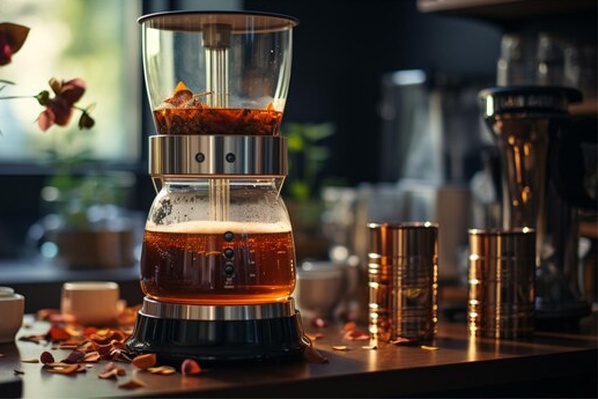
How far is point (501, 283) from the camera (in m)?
1.521
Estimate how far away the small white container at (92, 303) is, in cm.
166.8
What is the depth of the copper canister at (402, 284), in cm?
146.7
